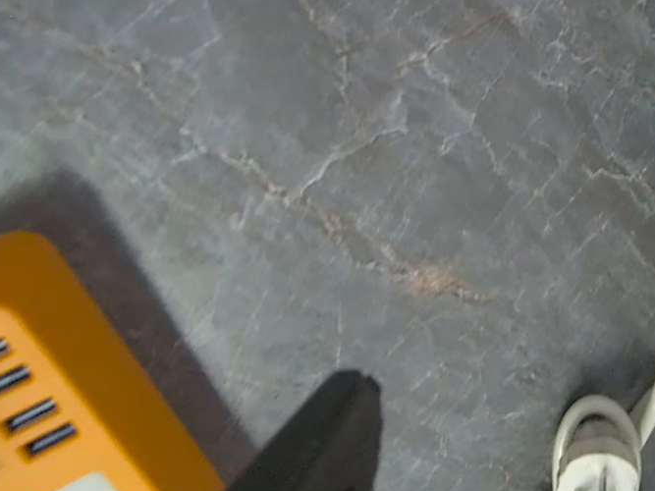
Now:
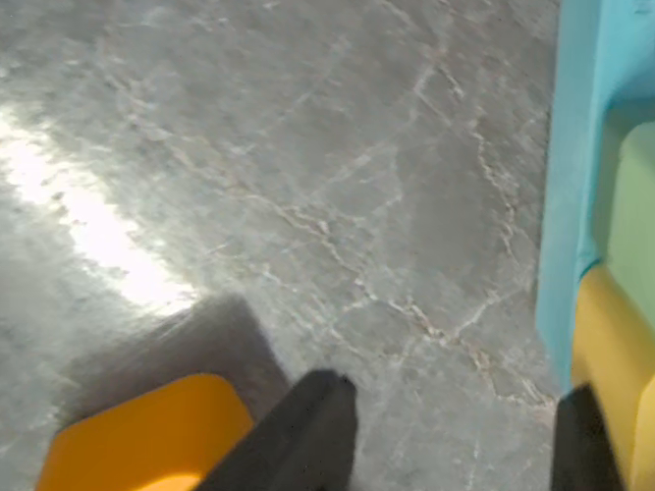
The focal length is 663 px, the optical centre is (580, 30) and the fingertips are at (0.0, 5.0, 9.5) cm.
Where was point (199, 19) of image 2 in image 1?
out of view
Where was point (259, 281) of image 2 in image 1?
[72, 128]
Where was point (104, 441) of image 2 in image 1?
out of view
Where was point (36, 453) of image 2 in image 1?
out of view
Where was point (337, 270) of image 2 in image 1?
[158, 117]
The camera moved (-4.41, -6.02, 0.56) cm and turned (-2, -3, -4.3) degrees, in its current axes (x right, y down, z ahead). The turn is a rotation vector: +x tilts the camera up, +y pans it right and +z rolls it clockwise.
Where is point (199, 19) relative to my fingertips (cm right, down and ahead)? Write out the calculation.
Same point in image 1: out of view, so can't triangulate
Depth ≈ 16.5 cm
Right of the camera = (x - centre x) × depth / focal length = (199 - 580) × 16.5 / 663 = -9.5 cm
Down from the camera = (y - centre y) × depth / focal length = (19 - 30) × 16.5 / 663 = -0.3 cm
Offset = (right, down, depth) - fingertips = (-9.5, -0.3, 16.5) - (0.0, 5.0, 9.5) = (-9.5, -5.3, 7.0) cm
Between the fingers? no
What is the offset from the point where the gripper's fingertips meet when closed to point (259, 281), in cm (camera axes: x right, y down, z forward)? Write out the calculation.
Same point in image 1: (72, 128)
Lens distortion: small
Without the rotation = (72, 128) rotated by (2, 3, 4.3) degrees = (122, 66)
Shift in y = 66 - 281 = -215 px
Pixels from centre = 66 - 30 = 36 px
Depth = (focal length × move down - pixels from centre × move ahead) / shift = (663 × (-6.02) - 36 × 0.56) / (-215) = (-3991.26 - 20.16) / (-215) = -4011.42 / (-215) = 18.7 cm
Right of the camera ≈ -9.1 cm
Down from the camera ≈ 6.6 cm
Offset = (right, down, depth) - fingertips = (-9.1, 6.6, 18.7) - (0.0, 5.0, 9.5) = (-9.1, 1.6, 9.2) cm
Between the fingers? no
